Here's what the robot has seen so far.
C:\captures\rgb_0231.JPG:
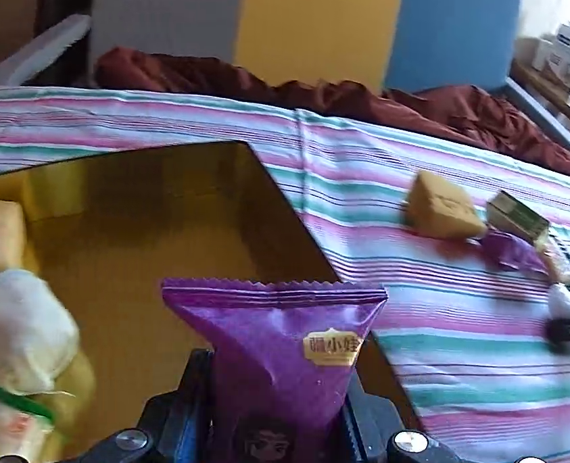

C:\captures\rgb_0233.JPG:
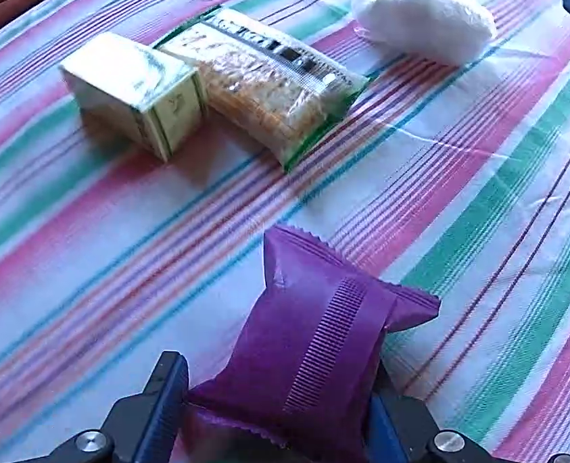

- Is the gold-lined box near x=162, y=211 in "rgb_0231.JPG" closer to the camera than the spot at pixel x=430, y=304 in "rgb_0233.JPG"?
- Nope
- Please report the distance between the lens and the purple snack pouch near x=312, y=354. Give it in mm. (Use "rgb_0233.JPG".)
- 98 mm
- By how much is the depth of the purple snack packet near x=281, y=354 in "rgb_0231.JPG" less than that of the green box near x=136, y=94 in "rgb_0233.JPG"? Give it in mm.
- 58 mm
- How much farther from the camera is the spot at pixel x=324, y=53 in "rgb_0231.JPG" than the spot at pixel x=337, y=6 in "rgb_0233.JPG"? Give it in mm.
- 731 mm
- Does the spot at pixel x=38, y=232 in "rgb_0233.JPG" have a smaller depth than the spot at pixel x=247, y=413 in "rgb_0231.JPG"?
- Nope
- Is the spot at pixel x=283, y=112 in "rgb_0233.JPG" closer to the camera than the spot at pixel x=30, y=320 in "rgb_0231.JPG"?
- Yep
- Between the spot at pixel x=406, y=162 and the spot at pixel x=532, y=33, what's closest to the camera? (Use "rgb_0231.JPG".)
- The spot at pixel x=406, y=162
